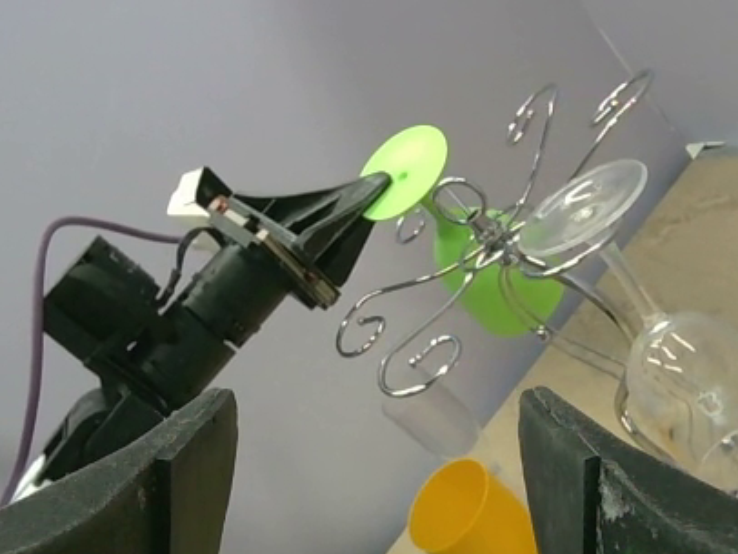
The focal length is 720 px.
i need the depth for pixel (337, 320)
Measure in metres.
Close to 0.837 metres.
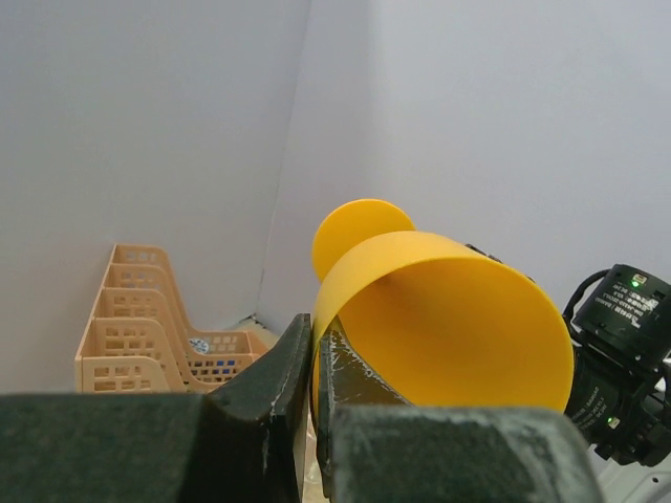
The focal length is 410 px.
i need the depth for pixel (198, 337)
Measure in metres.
Close to 0.840 metres.
